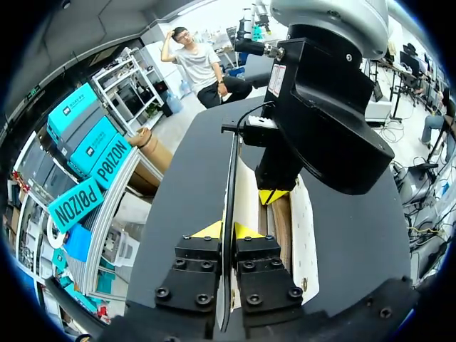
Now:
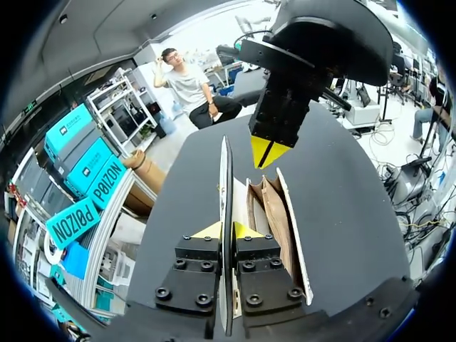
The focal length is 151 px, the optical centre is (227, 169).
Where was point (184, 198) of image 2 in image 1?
[193, 178]
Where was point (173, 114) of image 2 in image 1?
[180, 93]
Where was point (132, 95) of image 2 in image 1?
[138, 74]
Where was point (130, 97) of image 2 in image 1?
[136, 76]
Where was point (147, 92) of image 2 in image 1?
[155, 71]
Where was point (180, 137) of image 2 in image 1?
[187, 116]
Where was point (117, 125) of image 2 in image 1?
[123, 104]
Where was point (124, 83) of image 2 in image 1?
[130, 62]
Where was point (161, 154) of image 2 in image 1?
[167, 133]
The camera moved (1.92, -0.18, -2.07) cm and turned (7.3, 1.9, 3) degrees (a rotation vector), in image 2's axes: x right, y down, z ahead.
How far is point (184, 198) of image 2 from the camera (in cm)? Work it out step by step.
In image 1: (193, 178)
Lens distortion: small
With the camera's turn undone = (193, 178) rotated by (-7.3, -1.9, -3) degrees = (188, 200)
Shift in x = 188 - 184 = 4 px, too small to triangulate
Estimated depth: about 44.8 cm
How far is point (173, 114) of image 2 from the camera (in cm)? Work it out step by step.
In image 1: (180, 93)
Lens distortion: too large to triangulate
Estimated depth: about 397.0 cm
